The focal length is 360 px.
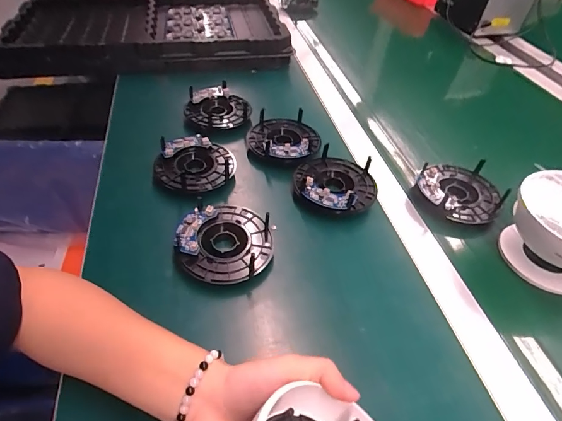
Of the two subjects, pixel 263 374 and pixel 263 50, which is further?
pixel 263 50

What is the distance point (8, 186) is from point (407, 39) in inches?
50.75

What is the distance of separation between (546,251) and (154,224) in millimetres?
400

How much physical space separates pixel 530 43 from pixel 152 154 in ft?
3.182

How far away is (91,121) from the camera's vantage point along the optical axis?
1.180 metres

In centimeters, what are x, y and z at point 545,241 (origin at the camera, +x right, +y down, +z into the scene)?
(25.2, 3.0, 36.9)

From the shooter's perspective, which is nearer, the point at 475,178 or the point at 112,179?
the point at 112,179

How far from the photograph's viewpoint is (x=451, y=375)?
32.6cm

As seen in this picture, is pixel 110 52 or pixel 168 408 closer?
pixel 168 408

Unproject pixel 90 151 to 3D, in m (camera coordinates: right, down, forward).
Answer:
(-0.405, -0.125, 0.745)

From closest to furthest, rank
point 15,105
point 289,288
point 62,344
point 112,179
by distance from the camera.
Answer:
1. point 62,344
2. point 289,288
3. point 112,179
4. point 15,105

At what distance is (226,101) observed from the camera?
0.576m

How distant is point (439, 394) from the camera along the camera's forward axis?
1.031ft

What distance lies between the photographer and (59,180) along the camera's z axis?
783mm

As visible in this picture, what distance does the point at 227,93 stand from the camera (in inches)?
22.95

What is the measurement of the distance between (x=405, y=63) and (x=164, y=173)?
1088mm

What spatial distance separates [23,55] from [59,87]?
2.713ft

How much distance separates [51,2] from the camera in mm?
762

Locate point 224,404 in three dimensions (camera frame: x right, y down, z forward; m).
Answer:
(-0.036, 0.123, 0.229)

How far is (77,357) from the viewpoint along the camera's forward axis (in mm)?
260

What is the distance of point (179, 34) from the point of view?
0.708 m

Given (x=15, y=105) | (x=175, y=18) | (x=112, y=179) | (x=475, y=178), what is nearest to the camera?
(x=112, y=179)

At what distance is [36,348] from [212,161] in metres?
0.288
